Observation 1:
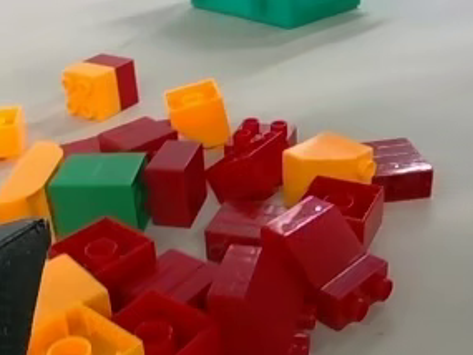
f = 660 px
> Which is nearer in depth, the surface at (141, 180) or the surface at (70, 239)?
surface at (70, 239)
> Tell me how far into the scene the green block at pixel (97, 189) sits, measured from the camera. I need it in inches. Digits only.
10.7
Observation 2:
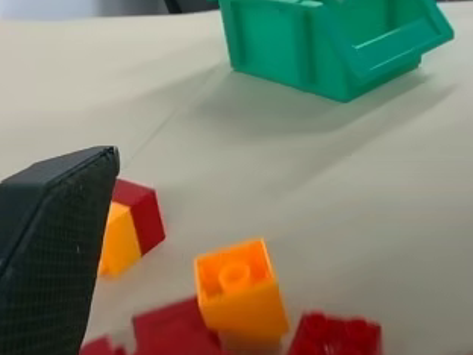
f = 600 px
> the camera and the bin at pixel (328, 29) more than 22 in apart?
no
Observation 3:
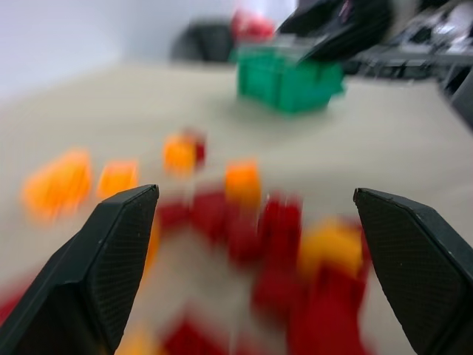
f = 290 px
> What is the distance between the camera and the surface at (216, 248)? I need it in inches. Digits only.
8.9
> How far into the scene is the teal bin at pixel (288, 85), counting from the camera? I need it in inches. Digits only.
18.4
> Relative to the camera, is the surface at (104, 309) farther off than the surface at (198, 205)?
no
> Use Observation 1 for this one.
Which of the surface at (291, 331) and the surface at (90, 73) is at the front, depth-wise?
surface at (291, 331)
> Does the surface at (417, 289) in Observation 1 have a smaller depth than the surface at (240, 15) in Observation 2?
yes
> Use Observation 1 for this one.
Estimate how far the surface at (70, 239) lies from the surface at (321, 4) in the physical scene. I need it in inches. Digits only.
16.2
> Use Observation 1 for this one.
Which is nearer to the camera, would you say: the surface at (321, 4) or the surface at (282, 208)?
surface at (282, 208)
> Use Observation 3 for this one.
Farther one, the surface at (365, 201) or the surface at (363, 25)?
surface at (363, 25)
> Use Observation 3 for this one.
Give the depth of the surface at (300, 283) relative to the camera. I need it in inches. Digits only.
7.0
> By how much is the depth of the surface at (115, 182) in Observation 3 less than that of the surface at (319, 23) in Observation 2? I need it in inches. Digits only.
6.4
